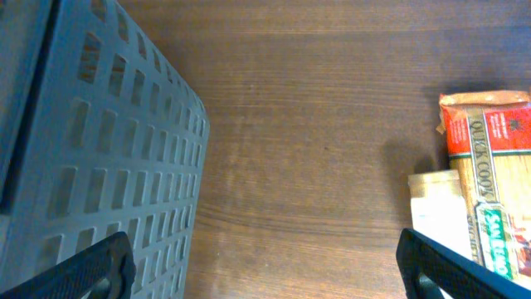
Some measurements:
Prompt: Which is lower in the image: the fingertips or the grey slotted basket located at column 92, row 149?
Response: the fingertips

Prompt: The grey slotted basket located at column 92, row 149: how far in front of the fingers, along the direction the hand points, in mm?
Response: 70 mm

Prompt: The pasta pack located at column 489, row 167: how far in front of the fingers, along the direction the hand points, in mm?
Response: 173 mm

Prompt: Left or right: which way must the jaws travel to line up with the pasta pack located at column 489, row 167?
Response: right

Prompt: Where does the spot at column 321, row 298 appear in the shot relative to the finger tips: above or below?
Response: below

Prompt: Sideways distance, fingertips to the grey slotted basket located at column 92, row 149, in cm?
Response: left 10.1 cm

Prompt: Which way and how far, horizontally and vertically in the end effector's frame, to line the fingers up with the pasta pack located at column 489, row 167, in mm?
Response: right 234 mm, down 67 mm

